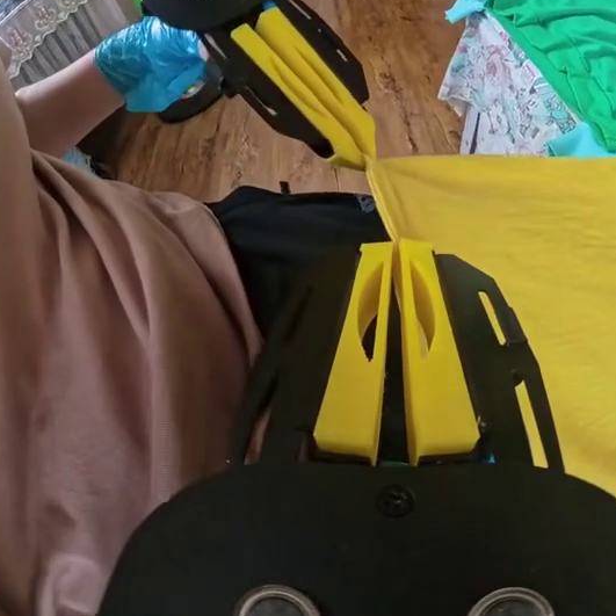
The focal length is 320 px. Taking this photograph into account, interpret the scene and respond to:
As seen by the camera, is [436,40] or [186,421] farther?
[436,40]

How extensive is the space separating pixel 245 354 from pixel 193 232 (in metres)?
0.118

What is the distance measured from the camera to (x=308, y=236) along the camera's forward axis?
27.4 centimetres

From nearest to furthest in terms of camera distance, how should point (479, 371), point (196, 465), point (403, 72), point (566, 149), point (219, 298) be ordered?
point (479, 371) < point (196, 465) < point (219, 298) < point (566, 149) < point (403, 72)

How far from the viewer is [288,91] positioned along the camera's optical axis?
13.8 cm

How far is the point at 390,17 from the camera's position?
163.1 cm

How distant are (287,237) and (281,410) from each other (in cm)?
22.1

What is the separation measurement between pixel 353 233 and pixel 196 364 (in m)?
0.160

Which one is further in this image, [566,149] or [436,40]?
[436,40]

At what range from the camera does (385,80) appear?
1.417 meters

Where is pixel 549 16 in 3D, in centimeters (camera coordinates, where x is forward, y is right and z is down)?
(38.7, 51.1, -65.5)

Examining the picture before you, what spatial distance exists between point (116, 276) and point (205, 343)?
7.1cm

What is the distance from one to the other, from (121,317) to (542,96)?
2.404 ft

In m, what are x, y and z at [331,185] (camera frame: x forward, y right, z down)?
(1.279, 0.083, -0.505)

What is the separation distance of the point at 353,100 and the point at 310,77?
0.087 ft

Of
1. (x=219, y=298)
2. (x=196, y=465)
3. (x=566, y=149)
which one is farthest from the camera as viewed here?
(x=566, y=149)

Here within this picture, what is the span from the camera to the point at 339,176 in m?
1.277

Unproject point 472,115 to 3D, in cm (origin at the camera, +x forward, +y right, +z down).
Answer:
(87.9, 54.6, -66.1)

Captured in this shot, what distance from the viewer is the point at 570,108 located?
35.4cm

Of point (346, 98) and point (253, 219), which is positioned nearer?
point (346, 98)

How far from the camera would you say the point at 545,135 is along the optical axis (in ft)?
1.444

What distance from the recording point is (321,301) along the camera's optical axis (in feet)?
0.302

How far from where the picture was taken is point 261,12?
0.417ft
